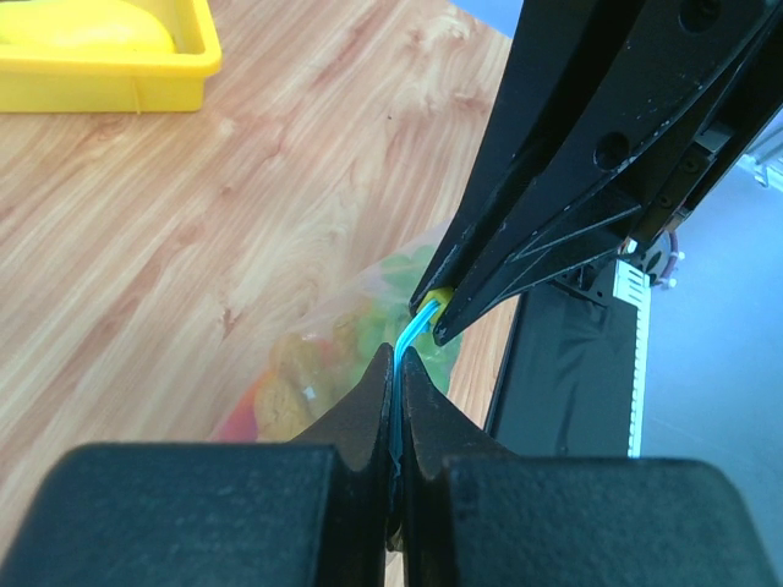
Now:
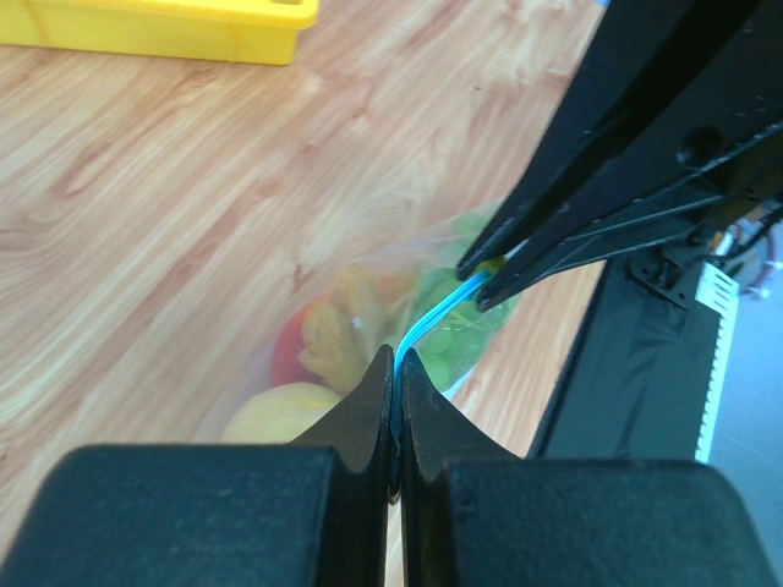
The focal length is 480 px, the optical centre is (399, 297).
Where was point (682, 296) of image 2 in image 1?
[600, 294]
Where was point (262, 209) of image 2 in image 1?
[185, 257]
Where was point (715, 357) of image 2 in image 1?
[636, 347]
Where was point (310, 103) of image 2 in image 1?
[224, 146]
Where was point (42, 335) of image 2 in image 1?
out of view
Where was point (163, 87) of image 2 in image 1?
[68, 143]
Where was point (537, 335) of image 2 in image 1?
[471, 348]
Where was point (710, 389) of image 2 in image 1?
[635, 378]
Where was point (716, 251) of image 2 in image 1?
[626, 249]
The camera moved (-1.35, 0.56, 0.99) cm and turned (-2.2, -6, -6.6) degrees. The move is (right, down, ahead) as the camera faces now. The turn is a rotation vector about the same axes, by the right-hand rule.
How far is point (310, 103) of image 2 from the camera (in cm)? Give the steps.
Match in image 1: (224, 146)
Lens distortion: small
With the camera's turn undone = (224, 146) rotated by (2.2, 6, 6.6) degrees = (296, 114)
Parallax in x = 296 − 310 = -14 px
Pixels from centre = 296 − 399 = -103 px
Depth = (focal length × move right − pixels from centre × move ahead) / parallax = (480 × (-1.35) − (-103) × 0.99) / (-14) = (-648 − (-101.97)) / (-14) = -546.03 / (-14) = 39.0 cm
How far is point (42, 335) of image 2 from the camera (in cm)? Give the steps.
Match in image 1: out of view, so can't triangulate
Estimated depth ≈ 27.4 cm
